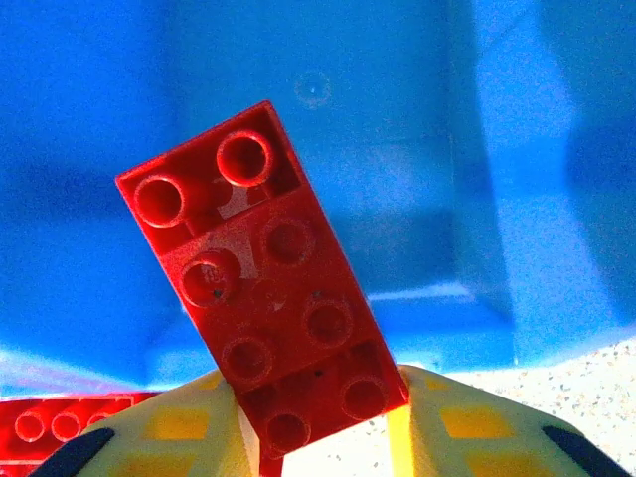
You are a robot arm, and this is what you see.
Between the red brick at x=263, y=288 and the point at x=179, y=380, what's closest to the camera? red brick at x=263, y=288
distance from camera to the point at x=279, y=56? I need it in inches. 6.8
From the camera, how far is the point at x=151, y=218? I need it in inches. 2.9
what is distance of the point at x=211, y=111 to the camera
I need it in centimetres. 17.5
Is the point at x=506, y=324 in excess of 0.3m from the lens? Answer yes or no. no
